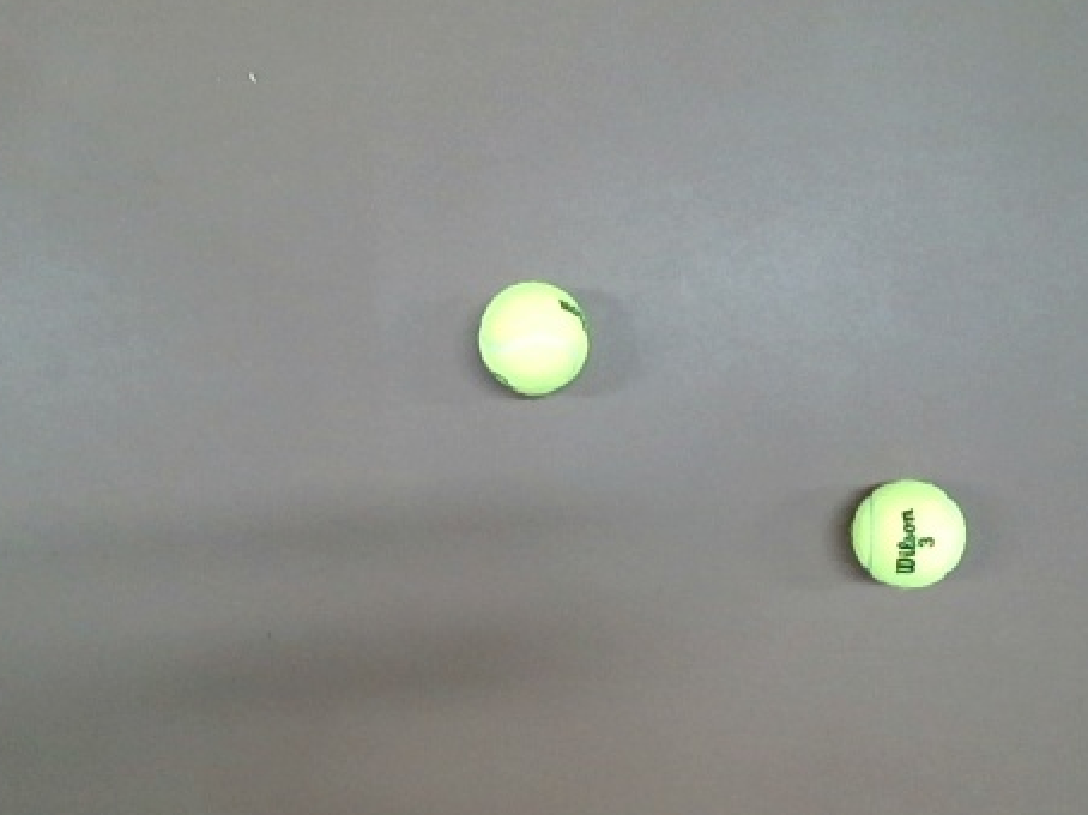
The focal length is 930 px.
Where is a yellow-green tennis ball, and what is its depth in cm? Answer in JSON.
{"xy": [533, 339], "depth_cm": 54.6}
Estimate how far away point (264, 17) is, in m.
0.578
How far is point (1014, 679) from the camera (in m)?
0.633
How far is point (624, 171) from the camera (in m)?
0.587
